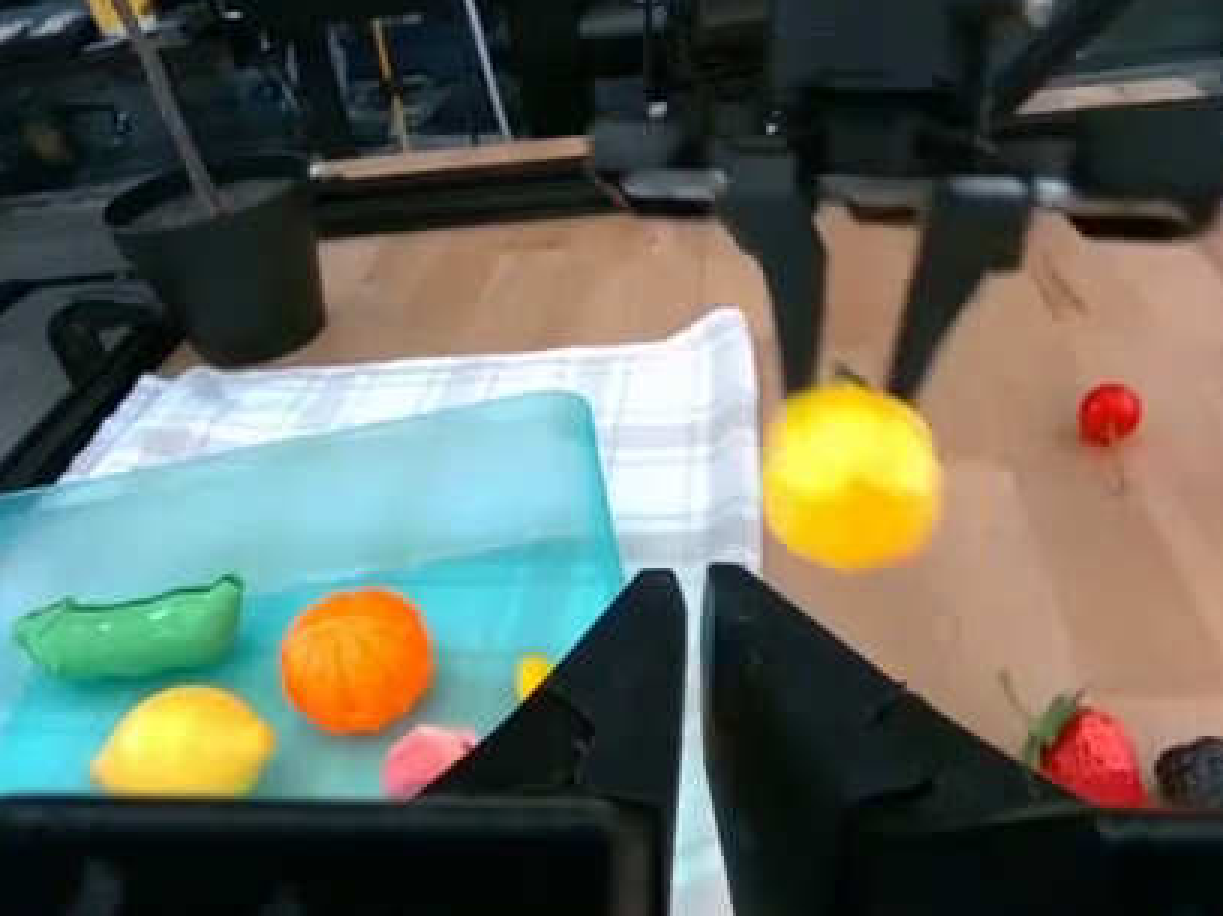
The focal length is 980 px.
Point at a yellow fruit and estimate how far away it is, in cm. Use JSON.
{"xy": [190, 746], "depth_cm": 30.0}
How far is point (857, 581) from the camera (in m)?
0.38
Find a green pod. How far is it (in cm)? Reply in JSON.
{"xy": [151, 635], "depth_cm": 36.1}
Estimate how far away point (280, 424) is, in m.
0.52
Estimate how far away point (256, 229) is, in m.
0.54
